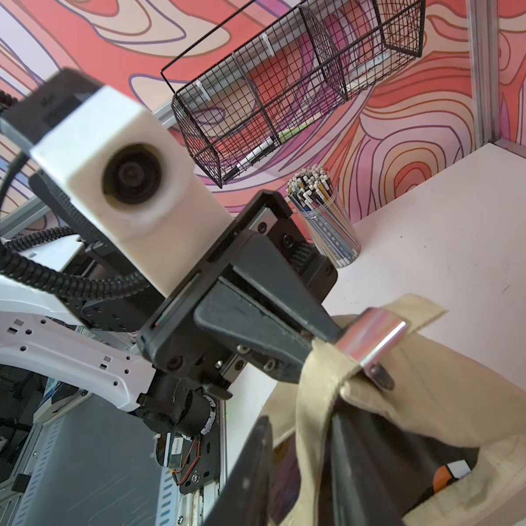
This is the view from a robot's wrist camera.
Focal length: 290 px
left or right to line up w/ the silver metal buckle? Use a full sentence.
To reach the silver metal buckle, the hand has to go right.
Project the fingertip-to-silver metal buckle vector onto the approach axis: how long is it? In centimetres, please. Use a full sentence.
The axial distance from the jaws to the silver metal buckle is 1.6 cm.
Up or down from the gripper's aim in the wrist cam: how far to the silver metal buckle? In centimetres, please. Use a full sentence.
The end-effector-frame vertical offset from the gripper line to the silver metal buckle comes out to 2.2 cm up.
